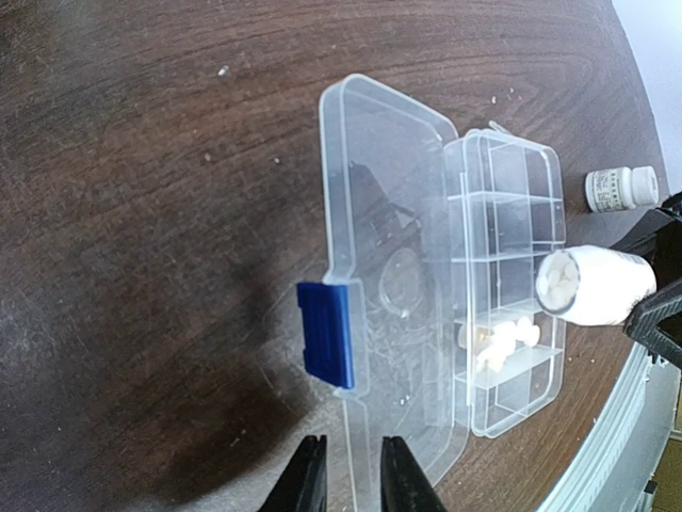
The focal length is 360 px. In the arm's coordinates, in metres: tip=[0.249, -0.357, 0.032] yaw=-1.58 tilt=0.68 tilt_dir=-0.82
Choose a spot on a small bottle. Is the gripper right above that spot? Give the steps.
Small bottle: pixel (623, 187)
Spot straight below the gripper: (319, 425)
Gap right in the picture ≈ 0.198 m
Gap up in the picture ≈ 0.108 m
Picture right, in the arm's axes = (cos(yaw), sin(yaw)) = (cos(-1.58), sin(-1.58)) = (-0.009, -1.000)
Picture up, in the arm's axes = (-sin(yaw), cos(yaw)) = (1.000, -0.009)
Move = gap right × picture right + gap up × picture up = 0.198 × (-0.009, -1.000) + 0.108 × (1.000, -0.009) = (0.106, -0.199) m
New position = tip + move = (0.249, -0.357) + (0.106, -0.199) = (0.355, -0.556) m
Length of the move = √(0.106² + (-0.199)²) = 0.225 m
Lined up (within 0.02 m)? 0.225 ≥ 0.02, so no
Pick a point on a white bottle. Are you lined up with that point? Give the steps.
White bottle: pixel (588, 285)
Spot straight below the gripper: (319, 425)
Gap right in the picture ≈ 0.081 m
Gap up in the picture ≈ 0.047 m
Picture right, in the arm's axes = (cos(yaw), sin(yaw)) = (cos(-1.58), sin(-1.58)) = (-0.009, -1.000)
Picture up, in the arm's axes = (-sin(yaw), cos(yaw)) = (1.000, -0.009)
Move = gap right × picture right + gap up × picture up = 0.081 × (-0.009, -1.000) + 0.047 × (1.000, -0.009) = (0.046, -0.081) m
New position = tip + move = (0.249, -0.357) + (0.046, -0.081) = (0.295, -0.438) m
Length of the move = √(0.046² + (-0.081)²) = 0.093 m
Lined up (within 0.02 m)? 0.093 ≥ 0.02, so no
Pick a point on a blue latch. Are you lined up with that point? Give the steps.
Blue latch: pixel (323, 303)
Spot straight below the gripper: (319, 425)
Gap right in the picture ≈ -0.013 m
Gap up in the picture ≈ 0.045 m
Picture right, in the arm's axes = (cos(yaw), sin(yaw)) = (cos(-1.58), sin(-1.58)) = (-0.009, -1.000)
Picture up, in the arm's axes = (-sin(yaw), cos(yaw)) = (1.000, -0.009)
Move = gap right × picture right + gap up × picture up = -0.013 × (-0.009, -1.000) + 0.045 × (1.000, -0.009) = (0.045, 0.013) m
New position = tip + move = (0.249, -0.357) + (0.045, 0.013) = (0.294, -0.344) m
Length of the move = √(0.045² + 0.013²) = 0.047 m
Lined up (within 0.02 m)? 0.047 ≥ 0.02, so no
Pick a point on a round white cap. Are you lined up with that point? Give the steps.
Round white cap: pixel (645, 181)
Spot straight below the gripper: (319, 425)
Gap right in the picture ≈ 0.203 m
Gap up in the picture ≈ 0.110 m
Picture right, in the arm's axes = (cos(yaw), sin(yaw)) = (cos(-1.58), sin(-1.58)) = (-0.009, -1.000)
Picture up, in the arm's axes = (-sin(yaw), cos(yaw)) = (1.000, -0.009)
Move = gap right × picture right + gap up × picture up = 0.203 × (-0.009, -1.000) + 0.110 × (1.000, -0.009) = (0.108, -0.204) m
New position = tip + move = (0.249, -0.357) + (0.108, -0.204) = (0.357, -0.561) m
Length of the move = √(0.108² + (-0.204)²) = 0.231 m
Lined up (within 0.02 m)? 0.231 ≥ 0.02, so no
